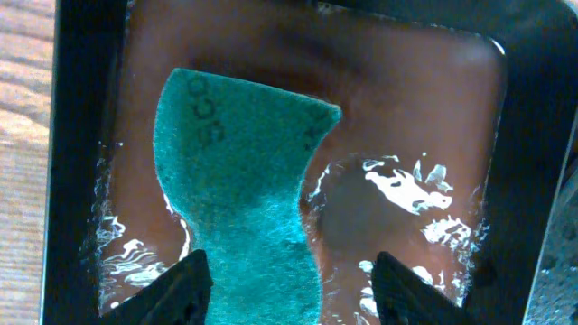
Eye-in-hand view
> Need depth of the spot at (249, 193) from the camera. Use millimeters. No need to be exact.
108 mm.
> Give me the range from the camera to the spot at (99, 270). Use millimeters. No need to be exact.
129 mm.
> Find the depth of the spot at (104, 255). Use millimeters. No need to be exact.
131 mm.
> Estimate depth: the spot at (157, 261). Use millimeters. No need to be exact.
138 mm.
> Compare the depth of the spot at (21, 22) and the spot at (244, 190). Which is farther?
The spot at (21, 22).
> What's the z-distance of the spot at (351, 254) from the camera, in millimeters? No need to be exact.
146 mm.
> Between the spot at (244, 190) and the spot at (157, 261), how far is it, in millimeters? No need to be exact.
66 mm.
